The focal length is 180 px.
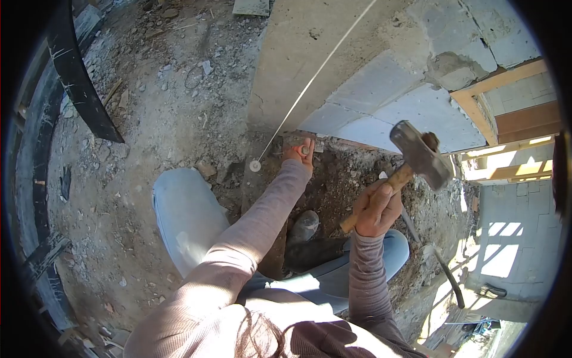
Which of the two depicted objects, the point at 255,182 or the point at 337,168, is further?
the point at 337,168

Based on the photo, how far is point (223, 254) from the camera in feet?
1.056

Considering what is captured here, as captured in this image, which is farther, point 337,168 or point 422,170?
point 337,168

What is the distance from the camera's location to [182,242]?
0.304m

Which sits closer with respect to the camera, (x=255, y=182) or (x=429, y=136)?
(x=429, y=136)

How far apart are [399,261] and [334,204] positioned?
371 mm

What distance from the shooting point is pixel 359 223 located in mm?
298

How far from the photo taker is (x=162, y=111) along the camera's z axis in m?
0.614

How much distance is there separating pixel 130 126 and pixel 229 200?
1.973ft

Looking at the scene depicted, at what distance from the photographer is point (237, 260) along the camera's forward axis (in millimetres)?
323

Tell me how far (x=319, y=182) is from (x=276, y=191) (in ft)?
1.228

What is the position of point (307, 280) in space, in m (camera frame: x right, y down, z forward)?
(0.057, 0.302, 0.474)

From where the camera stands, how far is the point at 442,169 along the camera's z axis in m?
0.172

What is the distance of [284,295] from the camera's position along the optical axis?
14.87 inches

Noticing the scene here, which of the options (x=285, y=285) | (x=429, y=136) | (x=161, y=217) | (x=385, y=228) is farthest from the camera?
(x=285, y=285)

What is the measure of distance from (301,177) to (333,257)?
272mm

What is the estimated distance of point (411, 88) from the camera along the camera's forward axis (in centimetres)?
23.9

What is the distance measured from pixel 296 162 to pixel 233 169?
331mm

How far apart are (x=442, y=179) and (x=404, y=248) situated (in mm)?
316

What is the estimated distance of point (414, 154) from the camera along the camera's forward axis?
0.201 m

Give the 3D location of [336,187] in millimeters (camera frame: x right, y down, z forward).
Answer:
(194, 43, 719)

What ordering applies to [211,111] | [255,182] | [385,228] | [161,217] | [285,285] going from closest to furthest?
[385,228], [161,217], [285,285], [255,182], [211,111]

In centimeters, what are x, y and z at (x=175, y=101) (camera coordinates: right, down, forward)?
(-47.8, -31.9, 63.0)
